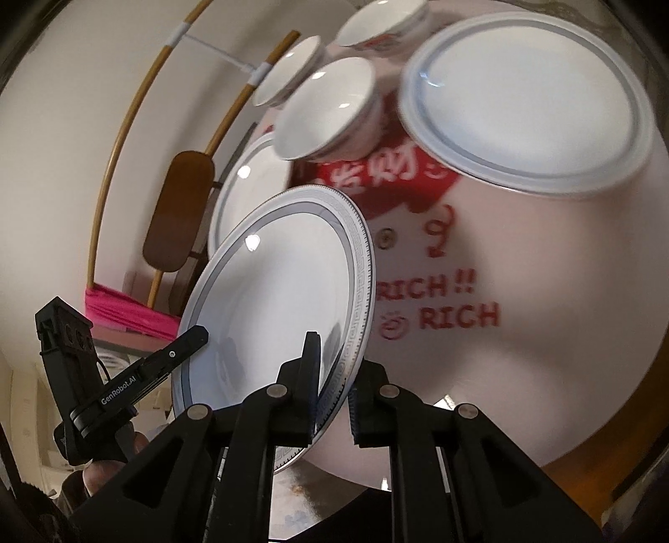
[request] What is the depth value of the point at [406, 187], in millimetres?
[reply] roughly 191 millimetres
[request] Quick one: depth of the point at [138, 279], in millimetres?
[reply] roughly 1547 millimetres
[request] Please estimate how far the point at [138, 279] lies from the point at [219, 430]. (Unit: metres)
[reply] roughly 2.011 metres
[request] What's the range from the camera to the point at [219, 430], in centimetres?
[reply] roughly 6.3 centimetres
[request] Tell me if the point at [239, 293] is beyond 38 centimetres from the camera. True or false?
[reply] false
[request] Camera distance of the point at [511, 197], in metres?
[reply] roughly 0.137 metres
